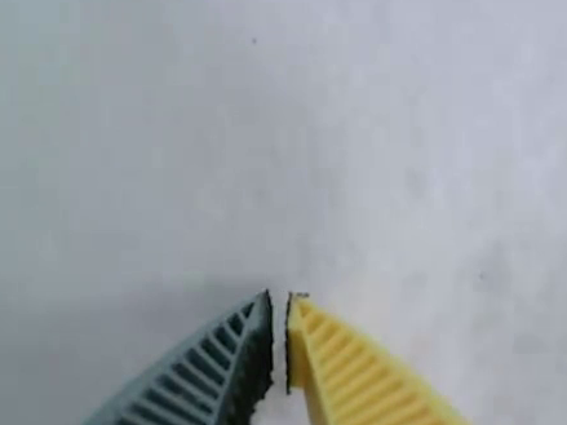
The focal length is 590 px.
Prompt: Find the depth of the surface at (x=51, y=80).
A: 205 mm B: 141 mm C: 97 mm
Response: B

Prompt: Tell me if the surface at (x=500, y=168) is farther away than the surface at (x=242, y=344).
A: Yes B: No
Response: A

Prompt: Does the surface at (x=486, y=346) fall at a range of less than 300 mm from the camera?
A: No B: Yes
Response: B

